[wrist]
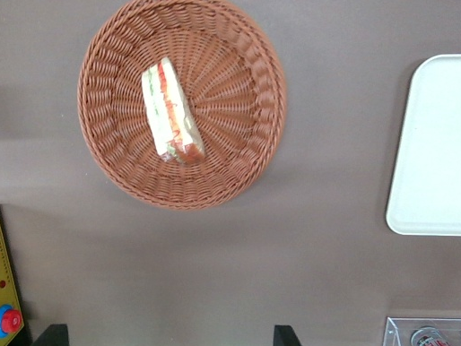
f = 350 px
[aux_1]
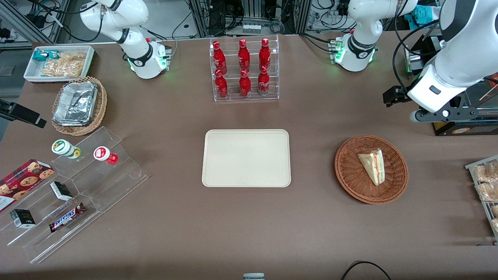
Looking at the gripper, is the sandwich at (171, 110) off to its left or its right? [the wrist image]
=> left
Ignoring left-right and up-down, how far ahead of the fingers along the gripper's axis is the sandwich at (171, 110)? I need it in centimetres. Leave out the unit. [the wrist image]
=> 30.7
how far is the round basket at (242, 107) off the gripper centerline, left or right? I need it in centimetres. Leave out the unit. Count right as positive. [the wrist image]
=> +7.8
